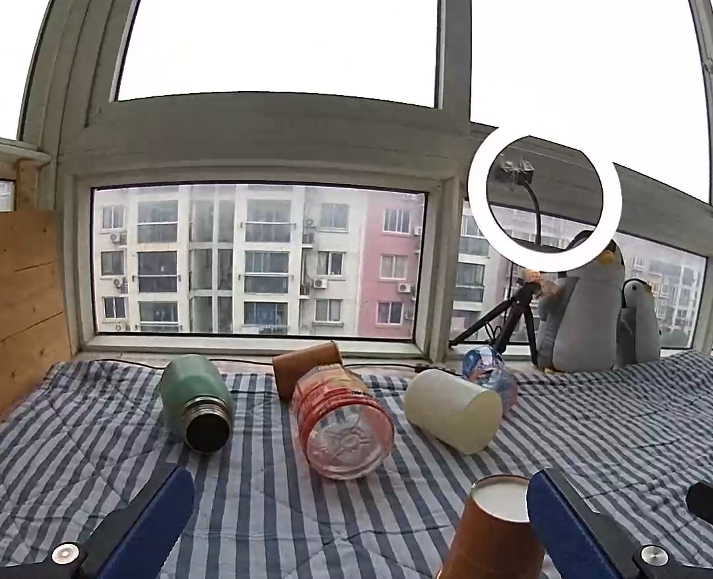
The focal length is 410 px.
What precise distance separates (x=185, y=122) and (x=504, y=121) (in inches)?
22.90

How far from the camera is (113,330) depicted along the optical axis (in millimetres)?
691

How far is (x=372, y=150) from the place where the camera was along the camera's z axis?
645 mm

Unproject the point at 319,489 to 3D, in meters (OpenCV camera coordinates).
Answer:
(-0.032, 0.171, 0.319)

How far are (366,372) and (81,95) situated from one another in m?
0.718

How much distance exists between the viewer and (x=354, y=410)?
13.17 inches

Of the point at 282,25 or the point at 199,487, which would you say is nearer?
the point at 199,487

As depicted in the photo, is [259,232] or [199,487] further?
[259,232]

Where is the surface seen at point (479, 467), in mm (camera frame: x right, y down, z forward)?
(124, 175, 365)

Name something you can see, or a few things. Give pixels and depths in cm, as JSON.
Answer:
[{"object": "brown paper cup", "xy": [488, 554], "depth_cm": 17.5}, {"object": "blue-labelled bottle", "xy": [488, 372], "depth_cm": 51.2}, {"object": "cream cup", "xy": [452, 408], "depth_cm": 38.7}, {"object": "green flask", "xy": [195, 402], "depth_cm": 35.4}, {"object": "tripod", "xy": [521, 308], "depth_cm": 64.9}, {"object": "red-labelled plastic bottle", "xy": [343, 425], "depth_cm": 33.1}]

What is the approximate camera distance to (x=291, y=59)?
24.53 inches

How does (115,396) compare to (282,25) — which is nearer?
(115,396)

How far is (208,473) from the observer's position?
32.5cm

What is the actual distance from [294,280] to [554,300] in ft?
1.612

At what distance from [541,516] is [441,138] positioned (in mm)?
659

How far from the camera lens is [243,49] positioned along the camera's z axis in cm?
60.7

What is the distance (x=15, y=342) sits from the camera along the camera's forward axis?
43.2 cm

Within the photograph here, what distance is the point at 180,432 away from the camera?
34.5 centimetres
